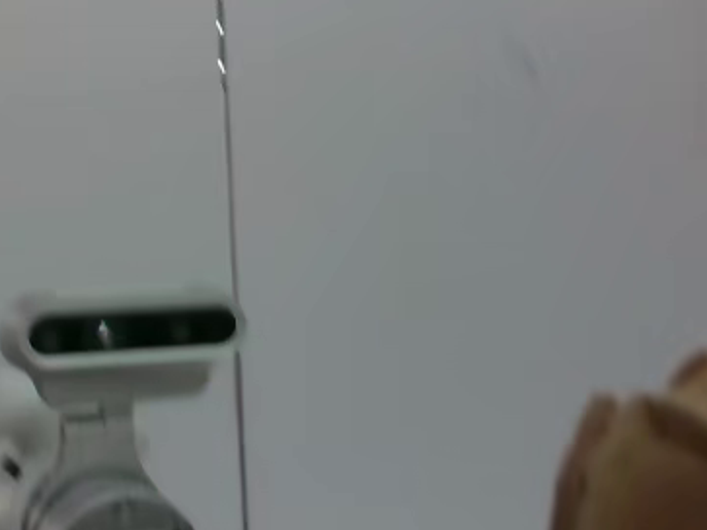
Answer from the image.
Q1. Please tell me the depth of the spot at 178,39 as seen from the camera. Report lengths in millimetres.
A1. Looks like 860 millimetres.

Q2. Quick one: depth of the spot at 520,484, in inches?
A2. About 36.3 inches from the camera.

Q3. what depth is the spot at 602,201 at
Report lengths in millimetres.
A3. I'd estimate 940 millimetres.

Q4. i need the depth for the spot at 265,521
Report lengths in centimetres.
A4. Looks like 87.6 centimetres.

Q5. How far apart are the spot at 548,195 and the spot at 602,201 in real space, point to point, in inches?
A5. That's roughly 1.8 inches.

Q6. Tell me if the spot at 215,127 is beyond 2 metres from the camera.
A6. no

